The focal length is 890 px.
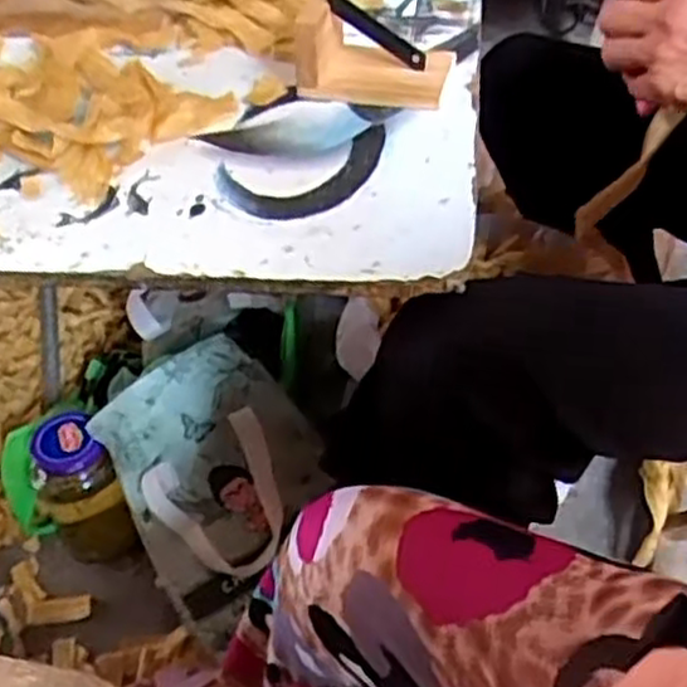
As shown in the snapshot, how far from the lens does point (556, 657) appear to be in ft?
1.44

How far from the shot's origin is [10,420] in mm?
1076

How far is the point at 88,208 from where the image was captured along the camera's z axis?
62.4cm

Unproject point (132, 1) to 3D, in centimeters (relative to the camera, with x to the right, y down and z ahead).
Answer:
(-19.2, -31.2, 81.2)

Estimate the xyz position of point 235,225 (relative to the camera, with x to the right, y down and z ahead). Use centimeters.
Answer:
(-7.3, -8.0, 60.2)

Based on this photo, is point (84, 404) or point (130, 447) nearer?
point (130, 447)

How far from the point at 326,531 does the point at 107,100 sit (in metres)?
0.39

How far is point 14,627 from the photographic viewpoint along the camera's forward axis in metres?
0.94

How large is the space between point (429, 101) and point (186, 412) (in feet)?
1.19

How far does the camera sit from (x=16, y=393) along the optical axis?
1.09 meters

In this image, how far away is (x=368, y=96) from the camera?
0.70 meters

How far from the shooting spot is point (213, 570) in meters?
0.83

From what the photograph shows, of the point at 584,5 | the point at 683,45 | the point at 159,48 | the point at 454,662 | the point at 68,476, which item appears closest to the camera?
the point at 454,662

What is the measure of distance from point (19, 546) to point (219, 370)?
0.34 metres

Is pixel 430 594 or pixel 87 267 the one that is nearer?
pixel 430 594

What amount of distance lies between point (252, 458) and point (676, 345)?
413 mm

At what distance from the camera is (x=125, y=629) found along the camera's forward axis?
93.7 centimetres

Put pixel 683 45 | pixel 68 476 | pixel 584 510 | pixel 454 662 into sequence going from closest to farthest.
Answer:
pixel 454 662, pixel 683 45, pixel 68 476, pixel 584 510

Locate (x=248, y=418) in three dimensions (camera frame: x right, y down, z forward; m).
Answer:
(-0.090, 0.071, 0.846)

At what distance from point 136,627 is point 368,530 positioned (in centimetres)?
54.8

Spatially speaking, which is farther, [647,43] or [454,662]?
[647,43]

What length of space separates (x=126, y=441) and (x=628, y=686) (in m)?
0.62

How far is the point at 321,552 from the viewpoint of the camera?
0.49 m
